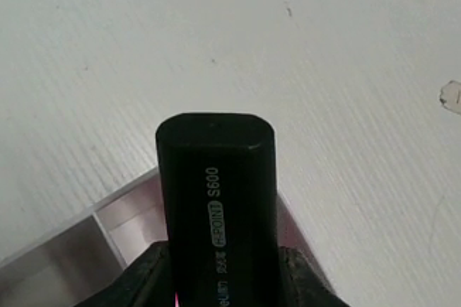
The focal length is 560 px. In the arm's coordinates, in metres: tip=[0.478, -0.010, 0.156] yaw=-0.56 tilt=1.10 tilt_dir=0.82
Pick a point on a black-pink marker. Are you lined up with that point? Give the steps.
Black-pink marker: pixel (218, 157)
Where the gripper would land if lowered vertically: (226, 257)
Gap right in the picture ≈ -0.013 m
Gap up in the picture ≈ 0.018 m
Picture right, in the arm's axes = (cos(yaw), sin(yaw)) = (cos(-0.56), sin(-0.56)) = (0.847, -0.531)
Picture up, in the arm's axes = (-sin(yaw), cos(yaw)) = (0.531, 0.847)
Move = gap right × picture right + gap up × picture up = -0.013 × (0.847, -0.531) + 0.018 × (0.531, 0.847) = (-0.001, 0.022) m
Target = tip + move = (0.478, -0.010) + (-0.001, 0.022) = (0.477, 0.012) m
Distance to move = √((-0.001)² + 0.022²) = 0.022 m
Lined up (within 0.02 m)? 0.022 ≥ 0.02, so no
